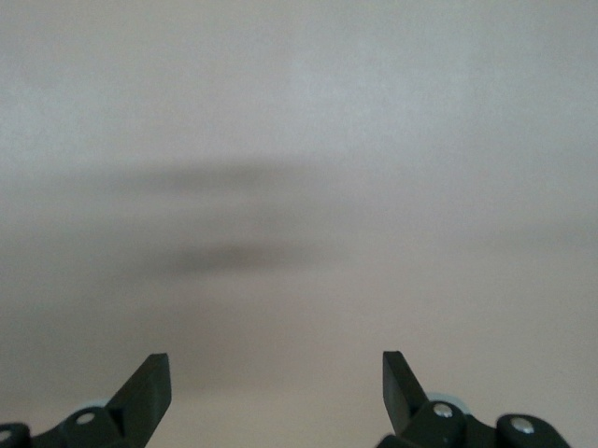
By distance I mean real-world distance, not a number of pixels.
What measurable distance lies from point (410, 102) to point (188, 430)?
0.52 metres

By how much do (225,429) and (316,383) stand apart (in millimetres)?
146

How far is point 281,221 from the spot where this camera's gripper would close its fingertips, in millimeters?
279

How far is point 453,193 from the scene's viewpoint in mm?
428

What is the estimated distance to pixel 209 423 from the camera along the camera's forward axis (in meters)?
0.50

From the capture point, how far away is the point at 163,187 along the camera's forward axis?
42.2cm

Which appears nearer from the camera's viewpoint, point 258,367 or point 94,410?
point 94,410

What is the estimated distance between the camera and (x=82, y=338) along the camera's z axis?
1.527ft

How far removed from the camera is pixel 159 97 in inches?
15.60

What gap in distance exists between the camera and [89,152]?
0.41m

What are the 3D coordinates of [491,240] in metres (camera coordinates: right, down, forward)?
(0.235, 0.018, 0.443)

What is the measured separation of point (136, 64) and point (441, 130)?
34.4 cm

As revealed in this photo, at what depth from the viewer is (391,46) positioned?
38.8 centimetres

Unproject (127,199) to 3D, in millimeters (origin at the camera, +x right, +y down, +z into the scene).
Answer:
(-205, -31, 425)

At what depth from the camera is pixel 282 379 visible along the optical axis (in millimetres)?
482

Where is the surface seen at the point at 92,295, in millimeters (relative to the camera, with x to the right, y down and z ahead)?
(-264, 88, 453)

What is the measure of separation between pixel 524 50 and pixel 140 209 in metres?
0.47

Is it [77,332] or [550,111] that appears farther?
[77,332]

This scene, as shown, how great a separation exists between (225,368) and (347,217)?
25.7cm

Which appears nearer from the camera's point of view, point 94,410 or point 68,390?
point 94,410

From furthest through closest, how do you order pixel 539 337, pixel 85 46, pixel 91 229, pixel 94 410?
pixel 539 337
pixel 91 229
pixel 85 46
pixel 94 410

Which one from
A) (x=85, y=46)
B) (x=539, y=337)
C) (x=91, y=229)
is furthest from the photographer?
(x=539, y=337)

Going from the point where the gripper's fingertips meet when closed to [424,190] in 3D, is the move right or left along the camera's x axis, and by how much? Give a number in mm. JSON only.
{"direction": "right", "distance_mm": 157}

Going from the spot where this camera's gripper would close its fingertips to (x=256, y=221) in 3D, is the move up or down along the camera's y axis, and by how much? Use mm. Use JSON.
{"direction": "up", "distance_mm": 64}

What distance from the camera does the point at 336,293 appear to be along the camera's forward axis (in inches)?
17.95

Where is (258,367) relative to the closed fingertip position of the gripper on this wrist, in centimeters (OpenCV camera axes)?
(-4.6, 12.9, 31.4)

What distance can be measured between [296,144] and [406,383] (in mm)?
327
